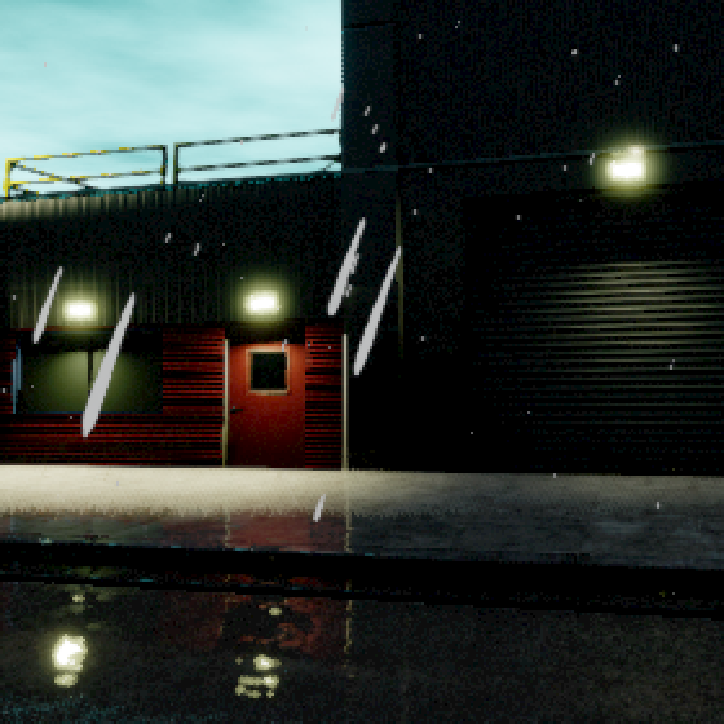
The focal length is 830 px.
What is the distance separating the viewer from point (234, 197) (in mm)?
14592

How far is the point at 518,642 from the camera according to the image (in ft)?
21.0

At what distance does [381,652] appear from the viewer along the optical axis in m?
6.34

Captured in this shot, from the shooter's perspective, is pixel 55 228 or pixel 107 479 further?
pixel 55 228

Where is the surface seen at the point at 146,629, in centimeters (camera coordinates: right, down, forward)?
(-169, 208, 715)

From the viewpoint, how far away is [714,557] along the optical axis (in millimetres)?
7474

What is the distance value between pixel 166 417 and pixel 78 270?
3.25m

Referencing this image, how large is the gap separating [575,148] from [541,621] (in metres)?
8.16

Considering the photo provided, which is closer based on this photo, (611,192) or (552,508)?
(552,508)

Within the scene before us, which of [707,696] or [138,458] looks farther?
[138,458]

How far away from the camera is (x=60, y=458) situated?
1580cm

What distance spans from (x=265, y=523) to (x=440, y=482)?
332 cm

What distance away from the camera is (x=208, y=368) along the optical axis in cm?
1480

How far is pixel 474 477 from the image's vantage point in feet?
41.4

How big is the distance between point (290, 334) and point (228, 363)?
49.4 inches

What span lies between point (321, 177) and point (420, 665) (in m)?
9.51

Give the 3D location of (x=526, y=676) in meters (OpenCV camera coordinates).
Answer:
(1.12, 2.06, 5.76)

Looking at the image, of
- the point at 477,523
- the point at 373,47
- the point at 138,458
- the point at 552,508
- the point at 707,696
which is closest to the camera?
the point at 707,696

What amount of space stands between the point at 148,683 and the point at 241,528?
358 cm

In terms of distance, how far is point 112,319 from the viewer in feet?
50.6

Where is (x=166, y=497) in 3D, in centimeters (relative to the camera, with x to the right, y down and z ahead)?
(-259, 175, 1182)

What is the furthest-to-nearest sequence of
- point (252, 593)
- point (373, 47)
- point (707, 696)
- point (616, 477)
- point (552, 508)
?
point (373, 47)
point (616, 477)
point (552, 508)
point (252, 593)
point (707, 696)

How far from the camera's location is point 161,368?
600 inches
